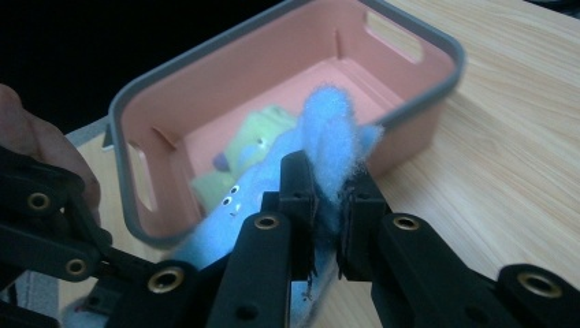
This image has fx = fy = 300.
- Euclidean distance the point at x=427, y=81 to the green plush toy seen at x=256, y=140 (cm): 15.9
- the green plush toy seen at x=256, y=140 compared to the point at x=326, y=32, nearer: green plush toy seen at x=256, y=140
- camera range to the point at x=427, y=81 (cm): 25.9
- d(the point at x=556, y=164, the point at x=326, y=32) (cm): 25.5
- real distance the point at x=296, y=168 to the point at x=390, y=286 (cm): 4.4
- depth order the point at x=296, y=168 vs the point at x=556, y=164 - farther: point at x=556, y=164
- the point at x=283, y=49 depth from viewpoint (cm): 34.0
- lens-to-point at x=390, y=286 distance (cm): 6.6
